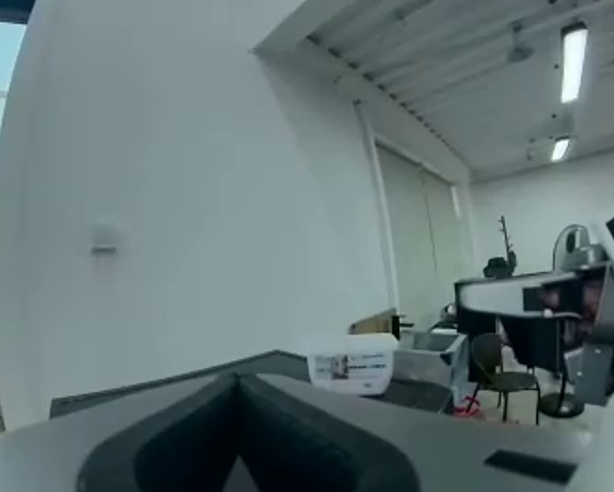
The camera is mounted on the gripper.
Prompt: hey which is further back, point x=111, y=309 or point x=463, y=393
Response: point x=463, y=393

Prompt: Compute the depth of point x=446, y=124 in camera coordinates. (in centimetres) Number only.
Response: 336

Prompt: What's the straight distance from point x=233, y=152 over to point x=163, y=276, in centimetres? Number only.
Response: 67

